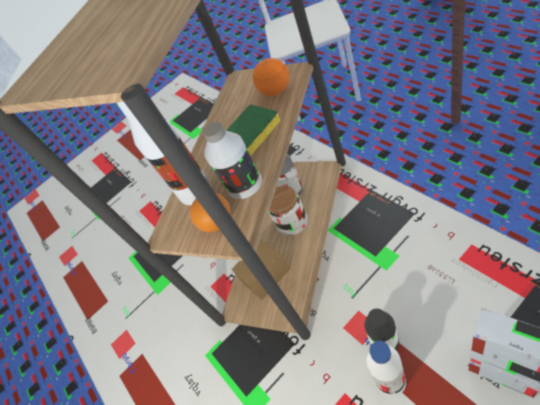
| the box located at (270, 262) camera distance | 0.849 m |
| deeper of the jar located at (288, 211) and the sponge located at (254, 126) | the jar |
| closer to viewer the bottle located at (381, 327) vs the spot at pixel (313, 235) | the bottle located at (381, 327) |
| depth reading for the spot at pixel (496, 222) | 1.753 m |
